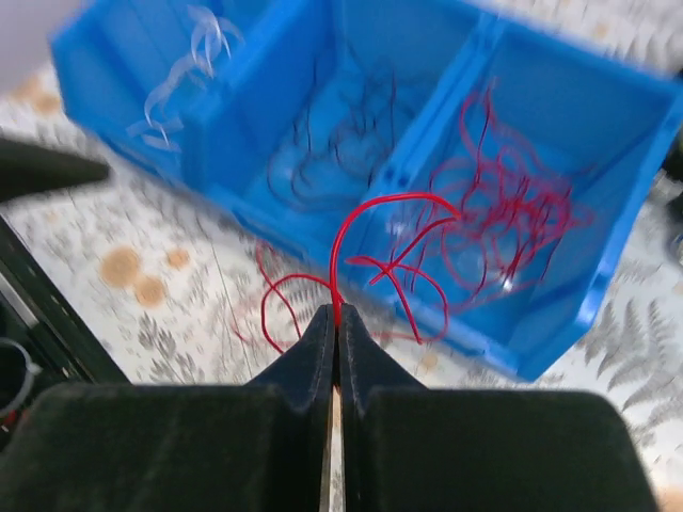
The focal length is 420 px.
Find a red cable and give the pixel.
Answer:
[358, 213]

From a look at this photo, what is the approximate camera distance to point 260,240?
396mm

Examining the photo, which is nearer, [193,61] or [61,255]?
[61,255]

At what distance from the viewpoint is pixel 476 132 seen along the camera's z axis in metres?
0.41

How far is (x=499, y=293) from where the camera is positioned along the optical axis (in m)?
0.37

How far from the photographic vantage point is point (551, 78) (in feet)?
1.11

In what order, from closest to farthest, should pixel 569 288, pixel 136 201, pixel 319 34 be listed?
pixel 569 288 < pixel 319 34 < pixel 136 201

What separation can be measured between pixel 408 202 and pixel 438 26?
16.7 centimetres

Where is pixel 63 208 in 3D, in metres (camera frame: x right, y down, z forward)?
(-0.279, -0.052, 0.415)

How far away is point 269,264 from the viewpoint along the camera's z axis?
38.9 centimetres

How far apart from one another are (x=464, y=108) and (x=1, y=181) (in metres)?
0.31

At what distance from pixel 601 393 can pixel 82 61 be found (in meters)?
0.52

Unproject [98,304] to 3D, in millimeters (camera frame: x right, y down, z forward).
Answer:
(-224, 41, 384)

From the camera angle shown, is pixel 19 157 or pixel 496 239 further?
pixel 496 239

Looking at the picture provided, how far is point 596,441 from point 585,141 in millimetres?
414

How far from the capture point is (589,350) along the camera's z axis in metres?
0.35

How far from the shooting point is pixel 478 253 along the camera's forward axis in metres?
0.38

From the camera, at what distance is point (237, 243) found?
1.299 ft
